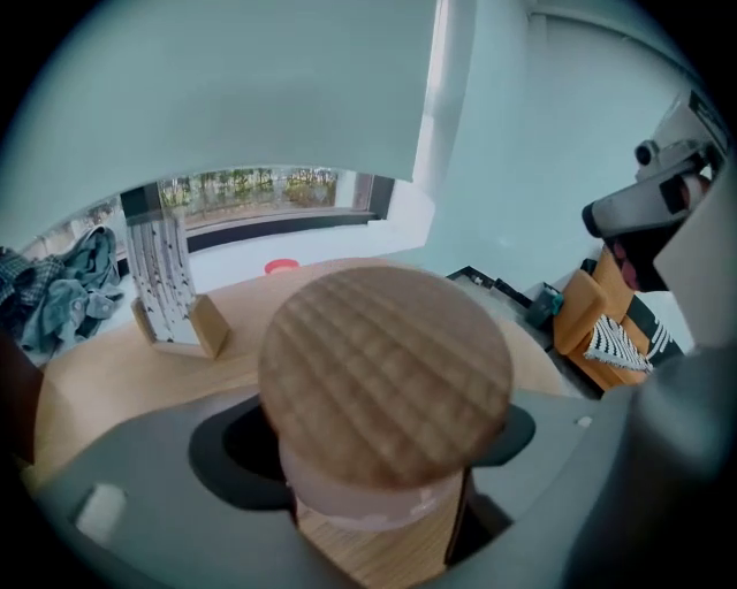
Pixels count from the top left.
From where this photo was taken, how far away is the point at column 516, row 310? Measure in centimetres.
about 117 centimetres

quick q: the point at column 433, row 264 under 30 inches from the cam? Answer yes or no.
no

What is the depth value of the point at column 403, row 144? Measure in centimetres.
about 51 centimetres

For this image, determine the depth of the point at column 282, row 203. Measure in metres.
about 0.67 metres

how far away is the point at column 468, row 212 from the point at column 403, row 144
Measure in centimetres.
about 52 centimetres

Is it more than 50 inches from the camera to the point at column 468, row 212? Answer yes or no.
no

